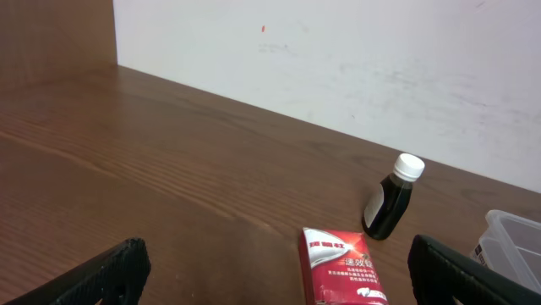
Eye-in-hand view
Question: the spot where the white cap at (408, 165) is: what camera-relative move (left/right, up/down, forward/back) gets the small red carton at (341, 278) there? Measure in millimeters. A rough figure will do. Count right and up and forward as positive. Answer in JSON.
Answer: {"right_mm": 91, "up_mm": 99, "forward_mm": 60}

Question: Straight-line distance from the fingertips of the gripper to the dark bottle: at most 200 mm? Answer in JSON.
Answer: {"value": false}

